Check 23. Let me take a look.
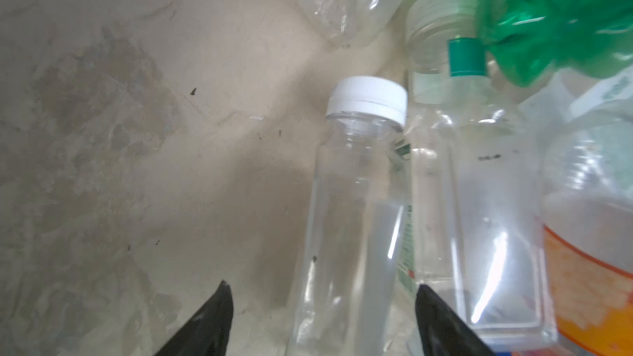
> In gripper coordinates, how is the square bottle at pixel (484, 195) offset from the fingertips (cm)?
I'd say 7cm right, 3cm up and 2cm forward.
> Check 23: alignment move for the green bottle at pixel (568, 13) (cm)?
Slide 9cm right and 9cm up.
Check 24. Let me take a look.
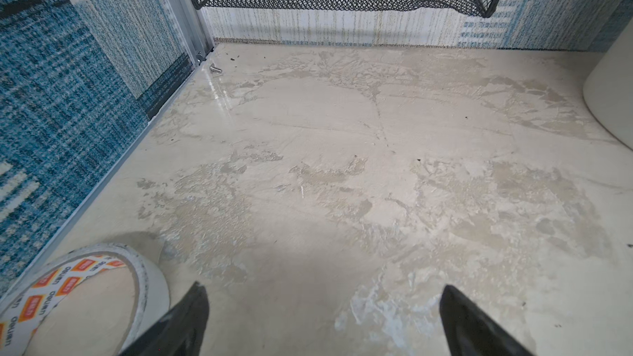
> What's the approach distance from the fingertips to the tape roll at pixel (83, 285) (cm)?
5cm or so.
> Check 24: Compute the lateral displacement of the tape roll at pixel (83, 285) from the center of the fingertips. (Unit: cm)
My estimate is 16cm left.
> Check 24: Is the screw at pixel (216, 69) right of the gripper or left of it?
Left, that's it.
